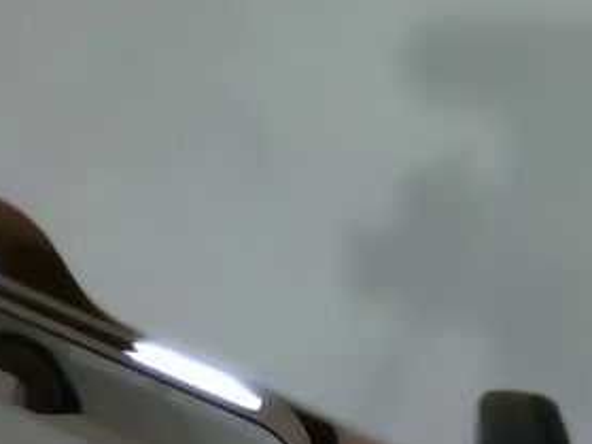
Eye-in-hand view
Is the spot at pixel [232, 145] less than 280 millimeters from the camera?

No.

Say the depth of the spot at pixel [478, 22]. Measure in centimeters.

50.7

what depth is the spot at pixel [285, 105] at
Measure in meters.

0.517

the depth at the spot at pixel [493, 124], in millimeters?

512

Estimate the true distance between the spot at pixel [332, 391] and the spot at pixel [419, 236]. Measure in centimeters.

7.3

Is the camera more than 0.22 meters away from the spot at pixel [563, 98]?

Yes.

